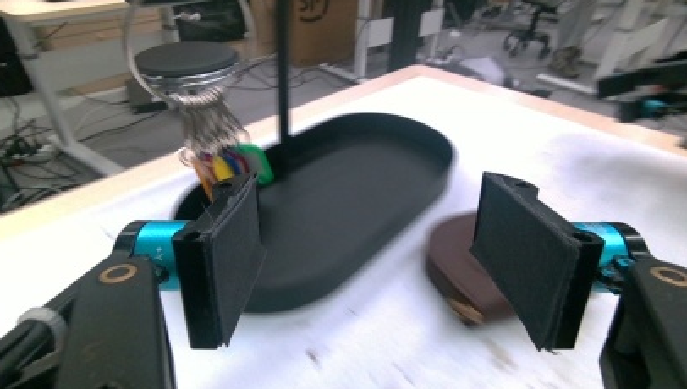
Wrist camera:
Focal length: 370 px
depth from camera for point x=19, y=203
Round it. -> 125 centimeters
How far off is the keys at pixel x=224, y=164 from whoever took this picture? Round it. -> 28 centimeters
How much more distant than the pouch at pixel x=457, y=262 is point x=263, y=66? Round it. -> 230 centimeters
Is the tray at pixel x=359, y=186 further back in the scene than point x=576, y=153? Write 1 for yes and 0 for no. -> 0
How far into the scene is point x=95, y=318, counting from the camera? Round it. -> 5 centimeters
Say which is more distant from the camera: point x=569, y=97 or point x=124, y=198. -> point x=569, y=97
